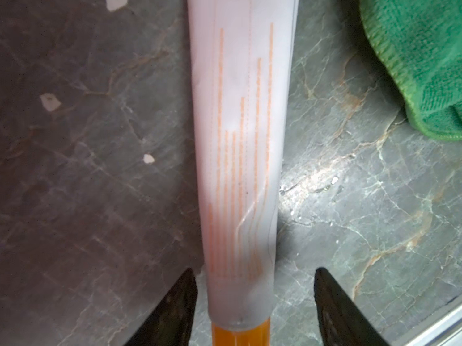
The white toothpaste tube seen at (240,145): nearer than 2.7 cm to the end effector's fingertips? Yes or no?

No

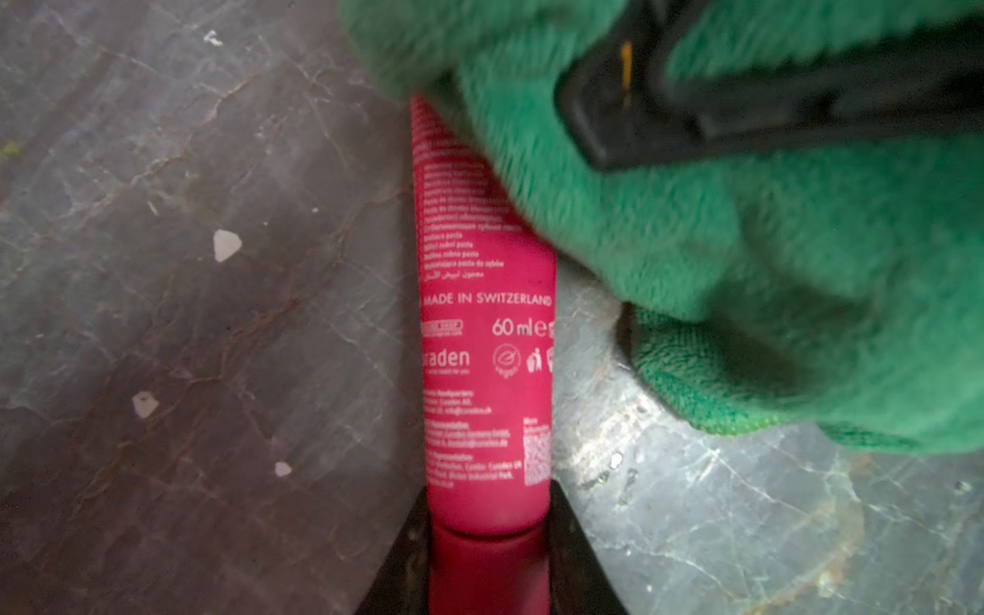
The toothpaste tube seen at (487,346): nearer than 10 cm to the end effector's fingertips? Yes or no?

Yes

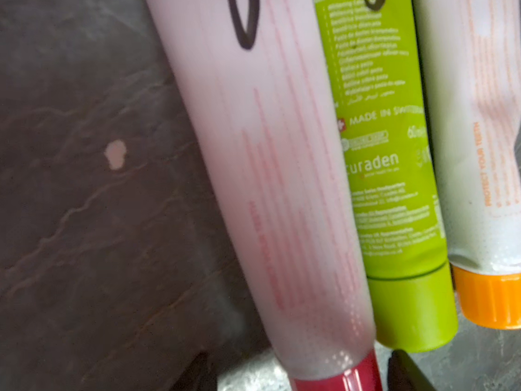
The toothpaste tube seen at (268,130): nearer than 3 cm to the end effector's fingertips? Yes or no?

No

